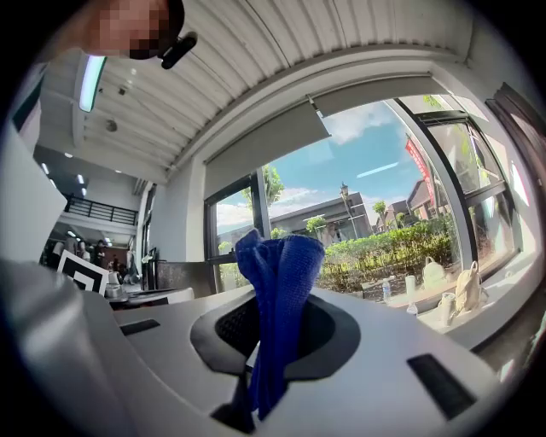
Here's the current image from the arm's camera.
Prompt: What's the z-distance of the point at (x=350, y=156) from the camera, in mm? No need to be exact. Write numbers in words.
Response: Nine hundred sixty millimetres.

Prompt: Could you tell me how far apart the point at (x=284, y=165) and the point at (x=261, y=218) really are, in mm? No need to be exact. Write numbers in words.
Response: Five hundred eighty-nine millimetres.

Prompt: What is the depth value of the point at (x=261, y=118), in mm? No need to be exact. Write numbers in words.
Response: One thousand three hundred thirty-three millimetres.

Prompt: Estimate depth: the point at (x=374, y=229). (in mm) No need to be exact. Write numbers in words.
Response: Eight hundred thirty-five millimetres.

Prompt: Which one's further back, the point at (x=383, y=237) or the point at (x=284, y=165)?
Response: The point at (x=284, y=165).

Prompt: which is nearer, the point at (x=261, y=218) or the point at (x=346, y=212)
Response: The point at (x=346, y=212).

Prompt: Estimate the real-world distance between the point at (x=374, y=229) and the point at (x=261, y=118). (in mm) No need to be exact. Write numbers in words.
Response: One thousand six hundred eighty-nine millimetres.

Prompt: How far from the point at (x=383, y=237) is the point at (x=346, y=212), in mm? No need to be exact. Write numbers in words.
Response: Three hundred forty-three millimetres.

